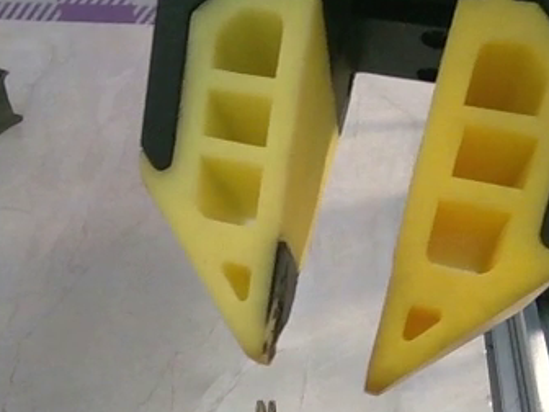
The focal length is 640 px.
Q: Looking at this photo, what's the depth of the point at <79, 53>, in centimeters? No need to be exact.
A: 61 cm from the camera.
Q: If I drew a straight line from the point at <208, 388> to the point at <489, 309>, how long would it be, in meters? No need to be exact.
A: Estimated: 0.24 m.
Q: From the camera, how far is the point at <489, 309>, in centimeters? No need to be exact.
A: It's roughly 10 cm from the lens.
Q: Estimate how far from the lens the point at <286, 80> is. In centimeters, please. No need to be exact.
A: Depth: 10 cm.
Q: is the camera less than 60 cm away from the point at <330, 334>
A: yes
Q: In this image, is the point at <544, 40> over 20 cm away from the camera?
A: no
